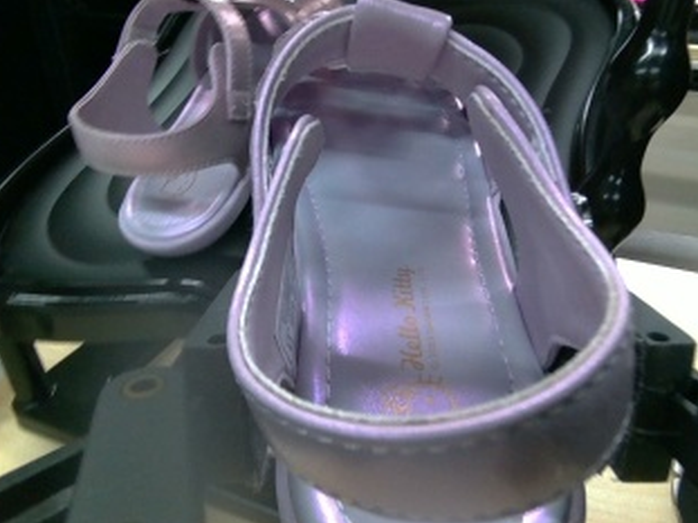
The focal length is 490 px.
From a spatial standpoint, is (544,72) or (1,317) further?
(544,72)

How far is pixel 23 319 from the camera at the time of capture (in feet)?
0.622

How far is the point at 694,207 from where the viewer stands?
125.7 centimetres

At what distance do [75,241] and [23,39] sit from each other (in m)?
0.874

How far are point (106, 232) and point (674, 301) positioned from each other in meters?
0.396

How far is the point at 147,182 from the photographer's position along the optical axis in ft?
0.719

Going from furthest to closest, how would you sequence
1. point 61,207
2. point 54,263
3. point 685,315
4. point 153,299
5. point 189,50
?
point 685,315, point 189,50, point 61,207, point 54,263, point 153,299

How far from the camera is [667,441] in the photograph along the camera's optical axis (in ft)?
0.234

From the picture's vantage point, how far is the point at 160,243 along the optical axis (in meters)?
0.201

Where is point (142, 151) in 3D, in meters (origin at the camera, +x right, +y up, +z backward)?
(-0.071, 0.038, -0.170)

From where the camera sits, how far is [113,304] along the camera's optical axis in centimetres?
18.7

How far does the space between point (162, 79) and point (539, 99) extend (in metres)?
0.213

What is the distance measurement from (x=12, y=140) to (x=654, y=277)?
1.018m

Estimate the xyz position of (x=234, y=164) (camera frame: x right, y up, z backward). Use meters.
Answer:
(-0.045, 0.038, -0.194)

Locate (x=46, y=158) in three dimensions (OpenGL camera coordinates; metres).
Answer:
(-0.156, 0.053, -0.257)

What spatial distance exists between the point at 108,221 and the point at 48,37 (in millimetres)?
841

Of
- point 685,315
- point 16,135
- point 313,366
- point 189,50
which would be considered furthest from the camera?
point 16,135

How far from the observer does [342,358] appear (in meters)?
0.096

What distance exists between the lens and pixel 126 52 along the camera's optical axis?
204 millimetres

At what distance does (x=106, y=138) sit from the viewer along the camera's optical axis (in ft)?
0.553

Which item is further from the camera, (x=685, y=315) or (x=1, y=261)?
(x=685, y=315)

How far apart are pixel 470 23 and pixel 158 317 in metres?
0.235

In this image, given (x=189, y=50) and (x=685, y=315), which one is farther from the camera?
(x=685, y=315)
